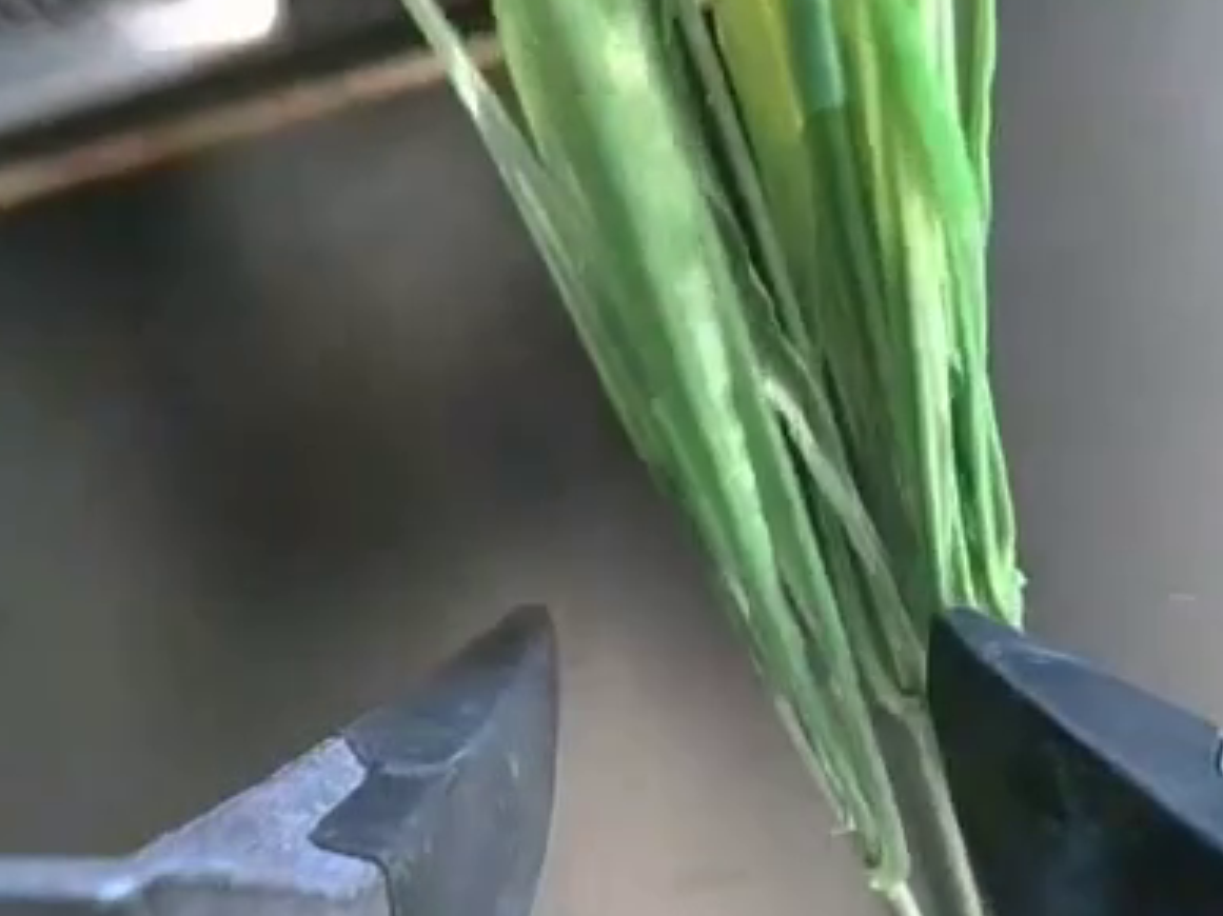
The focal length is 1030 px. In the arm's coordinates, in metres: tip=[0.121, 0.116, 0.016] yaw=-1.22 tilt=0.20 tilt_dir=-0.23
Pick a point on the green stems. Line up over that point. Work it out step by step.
Green stems: pixel (905, 652)
Going straight down, the gripper lands at: (749, 645)
Error right in the picture: about 0.018 m
Error up in the picture: about -0.002 m
Picture right, in the arm's axes = (cos(yaw), sin(yaw)) = (cos(-1.22), sin(-1.22)) = (0.344, -0.939)
Picture up, in the arm's axes = (-sin(yaw), cos(yaw)) = (0.939, 0.344)
Move = error right * picture right + error up * picture up = 0.018 * (0.344, -0.939) + (-0.002) * (0.939, 0.344) = (0.004, -0.018) m
New position = tip + move = (0.121, 0.116) + (0.004, -0.018) = (0.125, 0.098) m
Length of the move = sqrt(0.004^2 + (-0.018)^2) = 0.018 m
Lined up to begin with (within 0.02 m)? 0.018 < 0.02, so yes
